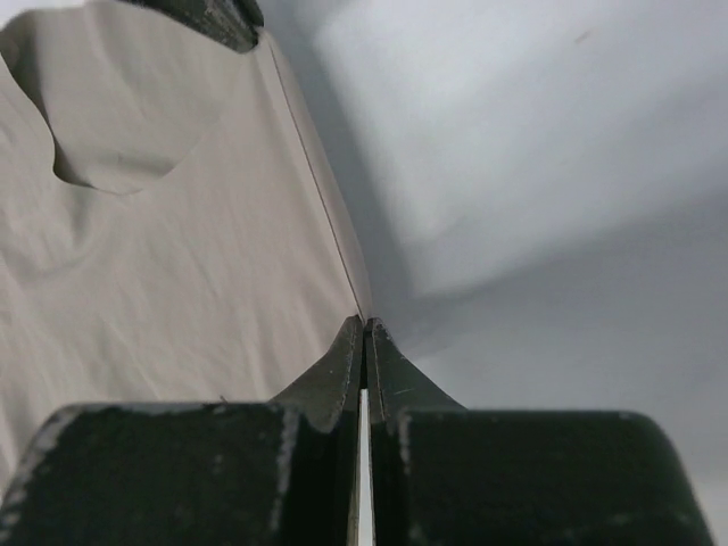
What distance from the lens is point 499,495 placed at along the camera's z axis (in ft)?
0.100

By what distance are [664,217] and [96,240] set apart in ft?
0.773

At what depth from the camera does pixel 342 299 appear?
0.576 feet

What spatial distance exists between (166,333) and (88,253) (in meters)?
0.058

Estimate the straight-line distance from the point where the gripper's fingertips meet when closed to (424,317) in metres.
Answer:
0.026

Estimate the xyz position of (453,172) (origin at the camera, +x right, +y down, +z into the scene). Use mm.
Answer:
(29, -36, 152)

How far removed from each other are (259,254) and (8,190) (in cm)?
14.8

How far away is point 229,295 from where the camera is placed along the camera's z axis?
0.637 ft

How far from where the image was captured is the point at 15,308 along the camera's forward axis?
240 millimetres

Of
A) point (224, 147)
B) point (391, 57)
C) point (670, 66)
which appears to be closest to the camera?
point (670, 66)

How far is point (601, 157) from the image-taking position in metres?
0.136

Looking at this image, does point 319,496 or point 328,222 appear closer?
point 319,496

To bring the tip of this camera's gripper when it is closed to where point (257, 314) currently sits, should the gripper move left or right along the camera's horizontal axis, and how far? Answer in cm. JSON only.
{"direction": "left", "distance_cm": 4.7}

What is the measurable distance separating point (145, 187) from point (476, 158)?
0.145 m

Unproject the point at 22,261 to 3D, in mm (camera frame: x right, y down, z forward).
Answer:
(-183, -8, 232)

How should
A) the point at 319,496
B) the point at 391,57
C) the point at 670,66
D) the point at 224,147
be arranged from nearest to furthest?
the point at 319,496, the point at 670,66, the point at 391,57, the point at 224,147

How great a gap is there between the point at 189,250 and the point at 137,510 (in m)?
0.181

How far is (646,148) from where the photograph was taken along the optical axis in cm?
13.1

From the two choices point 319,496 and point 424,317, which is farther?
point 424,317

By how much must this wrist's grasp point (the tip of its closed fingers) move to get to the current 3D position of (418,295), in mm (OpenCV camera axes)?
(19, -10, 14)

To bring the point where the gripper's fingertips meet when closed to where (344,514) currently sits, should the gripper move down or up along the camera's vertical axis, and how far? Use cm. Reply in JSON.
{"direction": "down", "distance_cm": 1.8}

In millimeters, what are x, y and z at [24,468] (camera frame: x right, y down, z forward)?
(-25, 14, 32)

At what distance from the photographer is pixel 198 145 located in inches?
7.28

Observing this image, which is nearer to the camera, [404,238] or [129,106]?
[404,238]

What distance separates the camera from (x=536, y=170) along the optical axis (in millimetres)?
143

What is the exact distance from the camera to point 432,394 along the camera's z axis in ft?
0.275

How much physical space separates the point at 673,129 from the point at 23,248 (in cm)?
29.0
